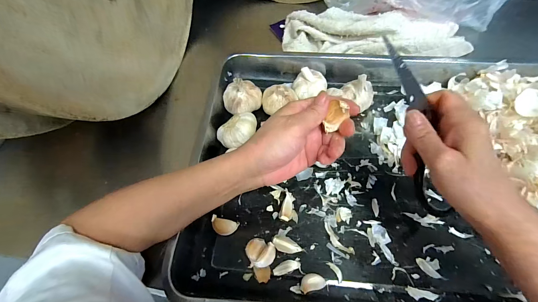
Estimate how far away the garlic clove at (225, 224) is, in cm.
34.0
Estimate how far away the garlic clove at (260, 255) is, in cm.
31.8
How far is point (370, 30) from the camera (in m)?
0.46
